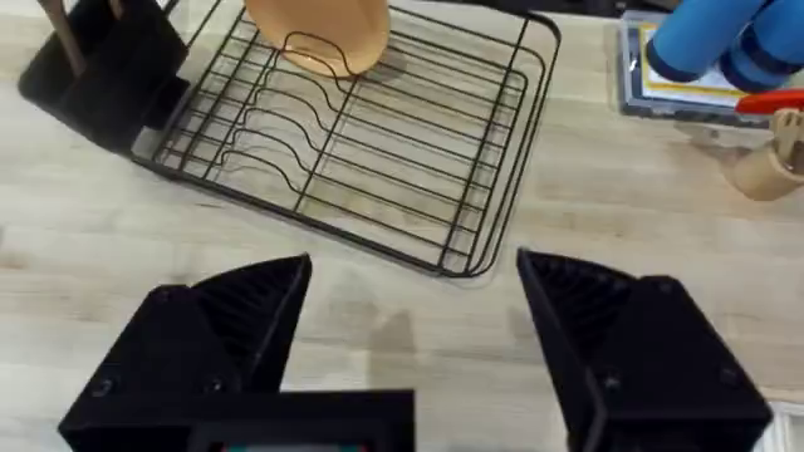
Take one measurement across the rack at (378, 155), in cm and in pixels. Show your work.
Real size ≈ 40.4 cm
Edges: (214, 53), (526, 157)
Apparent size = √((526 - 214)² + (157 - 53)²) = 329 px
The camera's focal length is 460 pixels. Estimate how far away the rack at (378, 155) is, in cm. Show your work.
Distance = focal length × real size / apparent size = 460 × 40.4 / 329 = 56.5 cm
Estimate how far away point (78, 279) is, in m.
0.48
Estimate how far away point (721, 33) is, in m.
0.47
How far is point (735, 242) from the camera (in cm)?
51.5
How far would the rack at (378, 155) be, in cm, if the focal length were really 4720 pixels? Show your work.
Distance = focal length × real size / apparent size = 4720 × 40.4 / 329 = 579.6 cm
